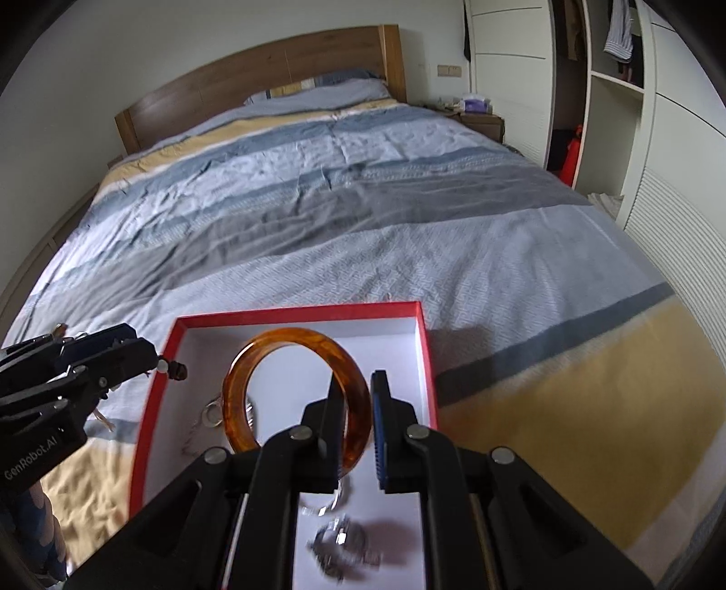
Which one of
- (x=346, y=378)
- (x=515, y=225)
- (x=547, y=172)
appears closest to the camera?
(x=346, y=378)

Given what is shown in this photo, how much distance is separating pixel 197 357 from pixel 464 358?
0.741 ft

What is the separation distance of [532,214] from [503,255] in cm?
11.7

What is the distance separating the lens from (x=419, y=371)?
18.8 centimetres

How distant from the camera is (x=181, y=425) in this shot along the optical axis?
0.595 ft

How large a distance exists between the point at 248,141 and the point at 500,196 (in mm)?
899

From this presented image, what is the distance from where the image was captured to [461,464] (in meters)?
0.063

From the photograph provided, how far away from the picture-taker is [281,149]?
2.171 feet

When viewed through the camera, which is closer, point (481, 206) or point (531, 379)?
point (531, 379)

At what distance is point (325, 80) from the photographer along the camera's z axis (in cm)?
113.6

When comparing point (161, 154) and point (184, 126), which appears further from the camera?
point (184, 126)

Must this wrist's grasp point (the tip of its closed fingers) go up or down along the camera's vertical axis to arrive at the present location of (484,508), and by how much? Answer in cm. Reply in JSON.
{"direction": "down", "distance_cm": 2.0}

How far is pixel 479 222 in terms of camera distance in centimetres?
30.3

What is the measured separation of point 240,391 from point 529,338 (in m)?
0.202

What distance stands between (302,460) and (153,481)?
178 millimetres

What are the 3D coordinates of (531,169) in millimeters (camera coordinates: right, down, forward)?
(327, -257, 410)

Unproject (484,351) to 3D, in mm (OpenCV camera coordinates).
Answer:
(93, 34, 190)

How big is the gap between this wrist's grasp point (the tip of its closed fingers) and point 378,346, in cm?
7.9

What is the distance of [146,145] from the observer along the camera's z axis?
1184mm

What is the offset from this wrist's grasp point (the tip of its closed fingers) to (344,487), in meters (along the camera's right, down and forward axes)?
(-0.010, 0.079, 0.020)

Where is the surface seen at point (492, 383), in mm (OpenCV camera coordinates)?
(92, 54, 172)

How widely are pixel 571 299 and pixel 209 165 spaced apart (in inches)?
38.13

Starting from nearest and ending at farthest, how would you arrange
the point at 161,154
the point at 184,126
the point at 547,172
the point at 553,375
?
the point at 553,375 < the point at 547,172 < the point at 161,154 < the point at 184,126

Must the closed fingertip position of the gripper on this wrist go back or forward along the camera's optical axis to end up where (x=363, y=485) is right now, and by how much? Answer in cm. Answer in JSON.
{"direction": "forward", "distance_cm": 2.0}

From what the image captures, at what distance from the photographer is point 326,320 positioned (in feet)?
0.665

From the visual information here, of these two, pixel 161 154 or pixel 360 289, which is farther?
pixel 161 154

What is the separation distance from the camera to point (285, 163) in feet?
1.838
